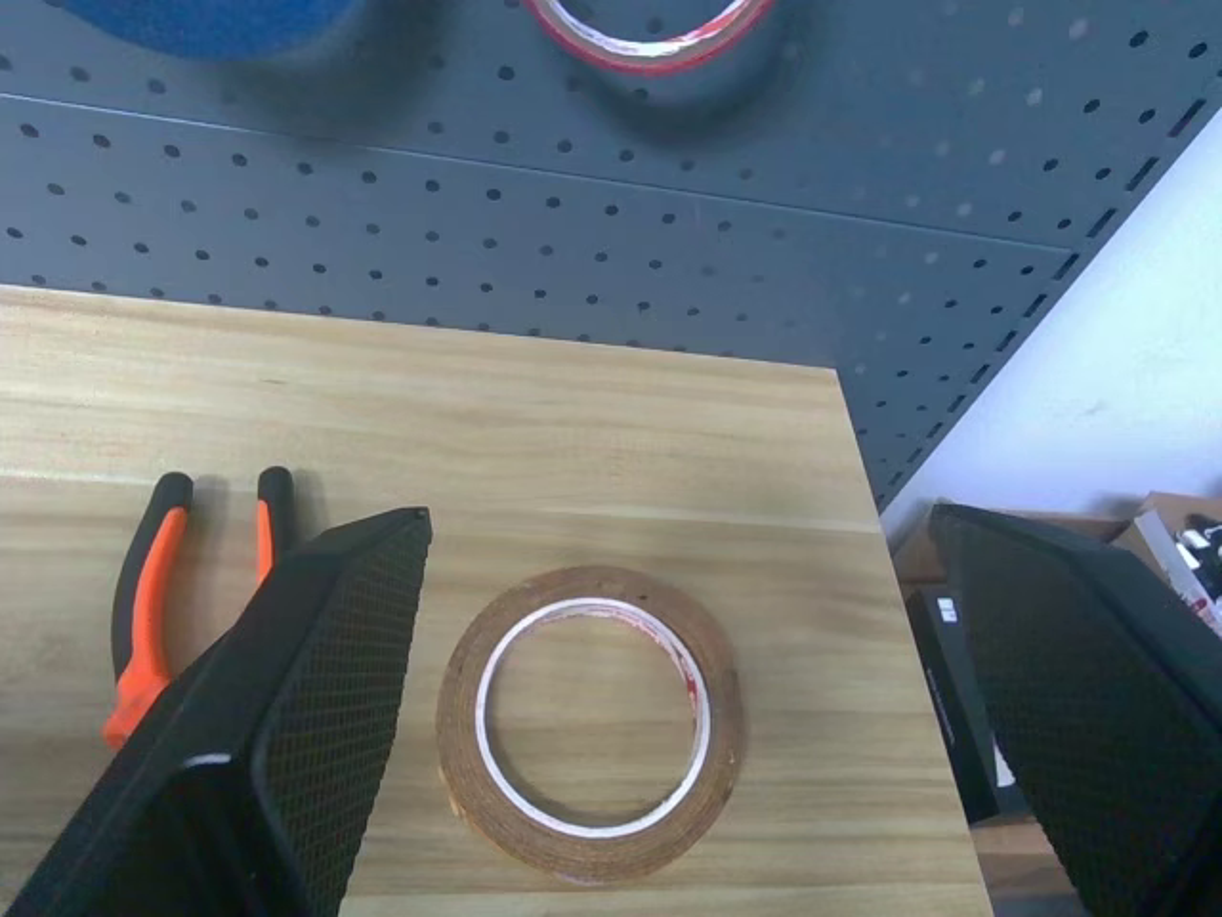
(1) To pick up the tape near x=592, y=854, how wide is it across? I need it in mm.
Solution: 99 mm or so.
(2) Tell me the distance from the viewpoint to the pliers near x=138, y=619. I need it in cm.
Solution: Approximately 22.4 cm.
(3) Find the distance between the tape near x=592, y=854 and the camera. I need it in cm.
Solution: 21.8 cm, roughly.
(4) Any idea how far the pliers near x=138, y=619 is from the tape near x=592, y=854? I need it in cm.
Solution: Around 15.3 cm, point to point.
